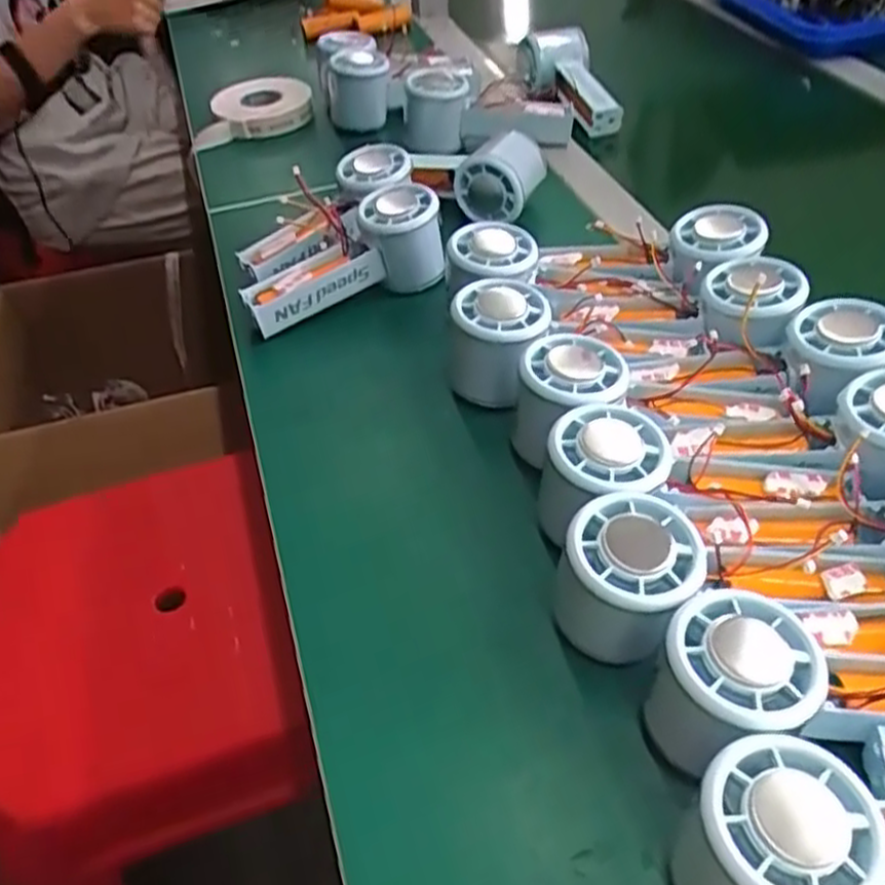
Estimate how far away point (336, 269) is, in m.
0.530
